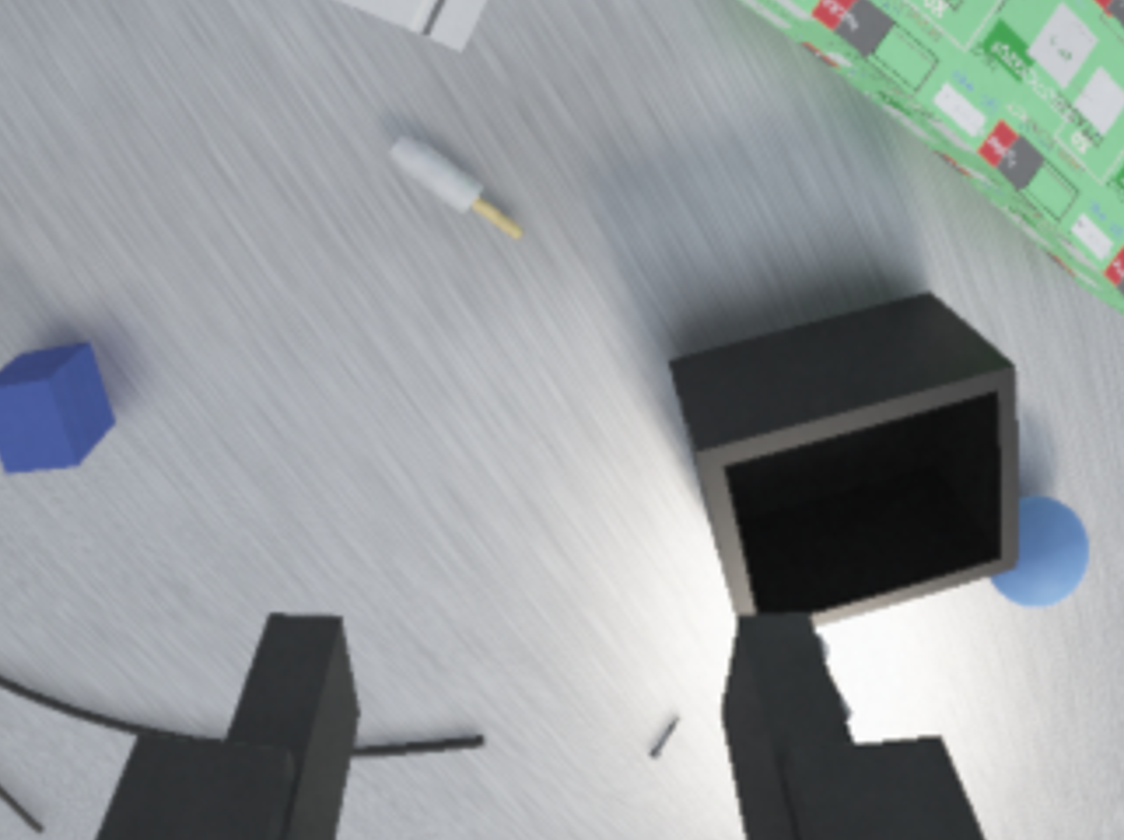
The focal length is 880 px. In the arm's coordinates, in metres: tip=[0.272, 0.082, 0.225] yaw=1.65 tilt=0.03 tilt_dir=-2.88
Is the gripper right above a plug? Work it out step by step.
Plug: at (446, 180)
Going straight down, the gripper lands at: (542, 335)
Offset right in the picture: about -0.028 m
Offset up in the picture: about 0.052 m
Picture right, in the arm's axes = (cos(yaw), sin(yaw)) = (cos(1.65), sin(1.65)) = (-0.079, 0.997)
Picture up, in the arm's axes = (-sin(yaw), cos(yaw)) = (-0.997, -0.079)
Move = offset right * picture right + offset up * picture up = -0.028 * (-0.079, 0.997) + 0.052 * (-0.997, -0.079) = (-0.050, -0.032) m
Goal = tip + move = (0.272, 0.082) + (-0.050, -0.032) = (0.222, 0.050) m
Length of the move = sqrt((-0.050)^2 + (-0.032)^2) = 0.059 m
Lined up (within 0.02 m)? 0.059 >= 0.02, so no
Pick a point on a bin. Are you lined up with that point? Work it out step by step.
Bin: at (856, 488)
Going straight down, the gripper lands at: (542, 335)
Offset right in the picture: about 0.113 m
Offset up in the picture: about -0.056 m
Picture right, in the arm's axes = (cos(yaw), sin(yaw)) = (cos(1.65), sin(1.65)) = (-0.079, 0.997)
Picture up, in the arm's axes = (-sin(yaw), cos(yaw)) = (-0.997, -0.079)
Move = offset right * picture right + offset up * picture up = 0.113 * (-0.079, 0.997) + (-0.056) * (-0.997, -0.079) = (0.047, 0.117) m
Goal = tip + move = (0.272, 0.082) + (0.047, 0.117) = (0.319, 0.199) m
Length of the move = sqrt(0.047^2 + 0.117^2) = 0.126 m
Lined up (within 0.02 m)? 0.126 >= 0.02, so no
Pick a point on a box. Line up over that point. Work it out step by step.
Box: at (1055, 8)
Going straight down, the gripper lands at: (542, 335)
Offset right in the picture: about 0.128 m
Offset up in the picture: about 0.115 m
Picture right, in the arm's axes = (cos(yaw), sin(yaw)) = (cos(1.65), sin(1.65)) = (-0.079, 0.997)
Picture up, in the arm's axes = (-sin(yaw), cos(yaw)) = (-0.997, -0.079)
Move = offset right * picture right + offset up * picture up = 0.128 * (-0.079, 0.997) + 0.115 * (-0.997, -0.079) = (-0.125, 0.119) m
Goal = tip + move = (0.272, 0.082) + (-0.125, 0.119) = (0.147, 0.201) m
Length of the move = sqrt((-0.125)^2 + 0.119^2) = 0.173 m
Lined up before the move (within 0.02 m)? 0.173 >= 0.02, so no
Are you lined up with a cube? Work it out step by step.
Cube: at (47, 407)
Going straight down, the gripper lands at: (542, 335)
Offset right in the picture: about -0.162 m
Offset up in the picture: about -0.010 m
Picture right, in the arm's axes = (cos(yaw), sin(yaw)) = (cos(1.65), sin(1.65)) = (-0.079, 0.997)
Picture up, in the arm's axes = (-sin(yaw), cos(yaw)) = (-0.997, -0.079)
Move = offset right * picture right + offset up * picture up = -0.162 * (-0.079, 0.997) + (-0.010) * (-0.997, -0.079) = (0.023, -0.161) m
Goal = tip + move = (0.272, 0.082) + (0.023, -0.161) = (0.295, -0.079) m
Length of the move = sqrt(0.023^2 + (-0.161)^2) = 0.163 m
Lined up (within 0.02 m)? 0.163 >= 0.02, so no
